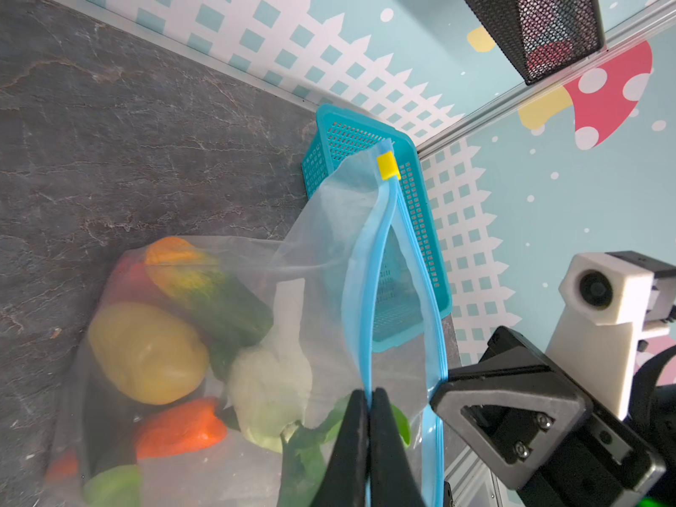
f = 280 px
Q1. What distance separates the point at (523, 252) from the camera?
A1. Roughly 640 mm

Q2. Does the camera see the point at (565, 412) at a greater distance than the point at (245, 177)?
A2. No

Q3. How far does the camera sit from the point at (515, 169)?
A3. Roughly 652 mm

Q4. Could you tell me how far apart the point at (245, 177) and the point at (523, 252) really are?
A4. Roughly 627 mm

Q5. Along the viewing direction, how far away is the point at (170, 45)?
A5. Roughly 420 mm

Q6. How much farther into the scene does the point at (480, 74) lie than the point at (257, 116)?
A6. Roughly 106 mm

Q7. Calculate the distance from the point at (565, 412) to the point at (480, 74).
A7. Roughly 652 mm

